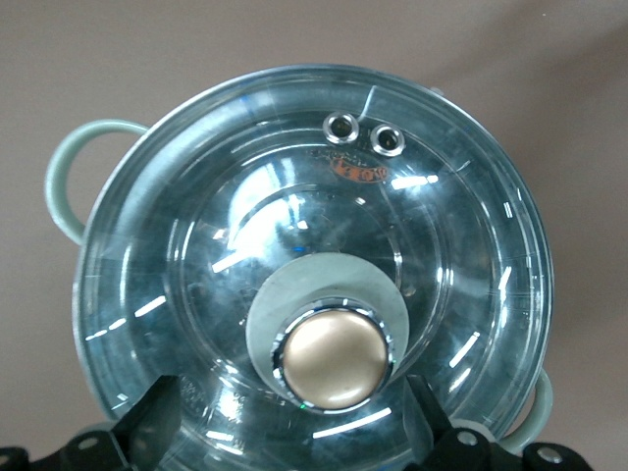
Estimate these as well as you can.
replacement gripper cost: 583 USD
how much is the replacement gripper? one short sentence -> The replacement gripper costs 583 USD.
Compute the x-y correction (tool frame, no approach) needed to point the gripper at the round metal knob at (331, 358). -> 15 mm right, 22 mm up.
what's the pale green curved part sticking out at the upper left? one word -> handle
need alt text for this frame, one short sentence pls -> A pot with a clear glass lid and pale green handles, seen from above on a plain brownish surface.
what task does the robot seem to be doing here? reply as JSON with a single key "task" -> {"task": "reaching for the knob of a glass lid, possibly to lift it"}
